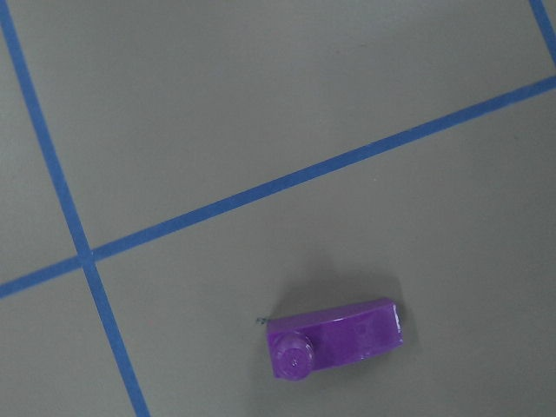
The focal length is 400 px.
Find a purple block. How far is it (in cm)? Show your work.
Pixel: (339, 336)
Endpoints: (269, 353), (399, 327)
Apparent size = sqrt((399 - 269)^2 + (353 - 327)^2) = 133 px
Physical size ≈ 9.2 cm
Distance from the camera = focal length * physical size / apparent size = 400 * 9.2 / 133 = 27.7 cm
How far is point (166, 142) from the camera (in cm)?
31.1
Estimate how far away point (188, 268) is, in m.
0.308
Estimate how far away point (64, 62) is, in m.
0.314
